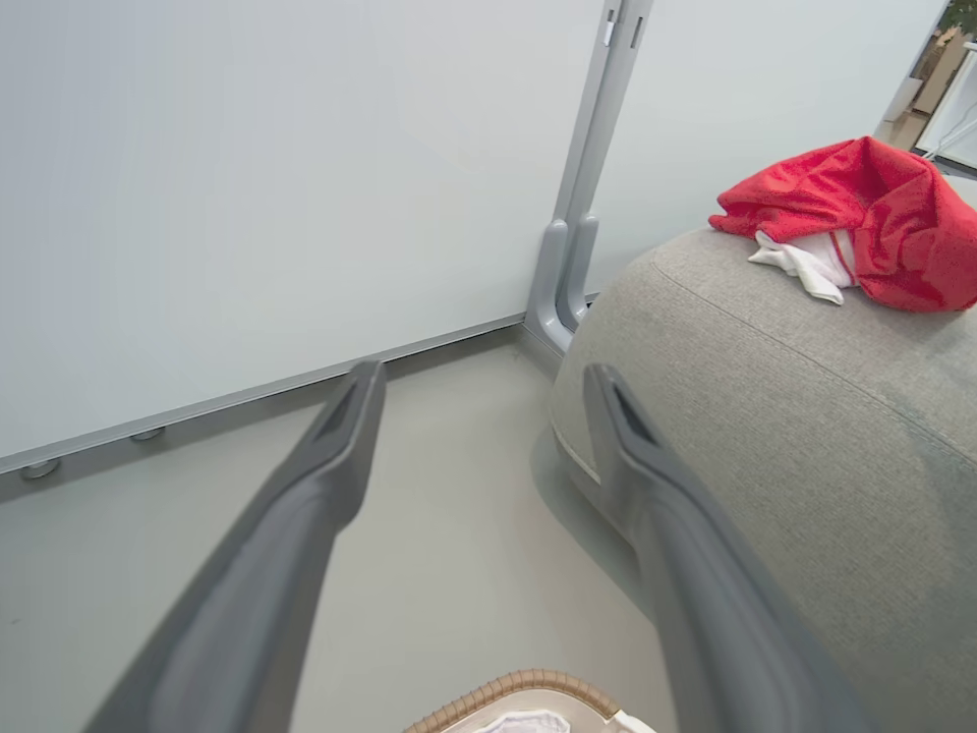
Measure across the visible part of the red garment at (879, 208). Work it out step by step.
True size ≈ 9.1 cm
Opposite edges: (853, 268), (905, 152)
Size in pixels = √((905 − 853)² + (268 − 152)²) = 127 px
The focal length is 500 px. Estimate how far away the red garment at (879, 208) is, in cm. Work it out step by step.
Depth = focal length × true size ÷ size in pixels = 500 × 9.1 ÷ 127 = 35.8 cm
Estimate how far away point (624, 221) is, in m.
0.831
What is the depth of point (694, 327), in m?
0.406
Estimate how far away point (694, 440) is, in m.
0.405
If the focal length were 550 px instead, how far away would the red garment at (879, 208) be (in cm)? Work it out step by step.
Depth = focal length × true size ÷ size in pixels = 550 × 9.1 ÷ 127 = 39.4 cm
